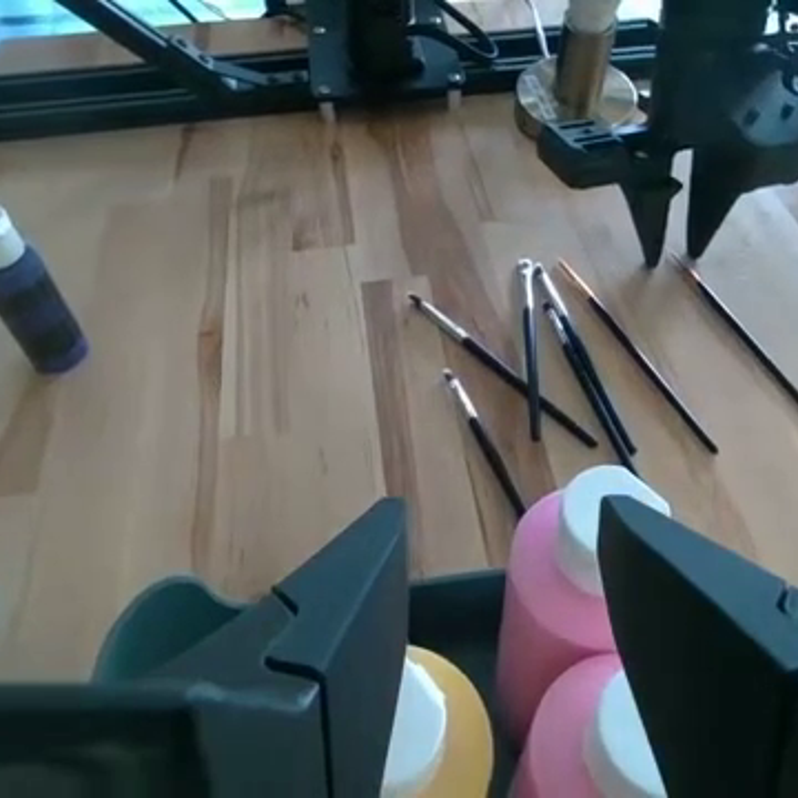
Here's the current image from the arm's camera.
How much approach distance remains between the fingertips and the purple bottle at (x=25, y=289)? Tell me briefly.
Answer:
Looks like 28.0 cm.
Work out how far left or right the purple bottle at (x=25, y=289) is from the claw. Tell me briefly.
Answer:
Roughly 23.7 cm to the left for the purple bottle at (x=25, y=289).
